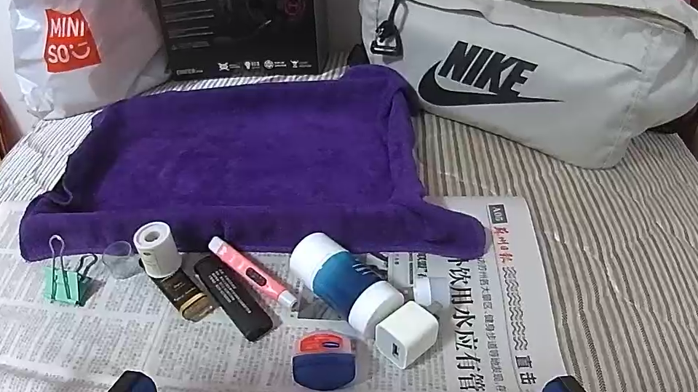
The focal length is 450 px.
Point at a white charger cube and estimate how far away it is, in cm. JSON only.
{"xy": [407, 332], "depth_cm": 25.6}
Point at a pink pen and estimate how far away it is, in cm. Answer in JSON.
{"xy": [258, 276], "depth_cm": 30.3}
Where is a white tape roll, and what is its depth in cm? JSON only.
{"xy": [156, 247], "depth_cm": 29.4}
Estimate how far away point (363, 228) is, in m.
0.319
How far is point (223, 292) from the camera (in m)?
0.300
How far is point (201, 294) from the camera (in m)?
0.298
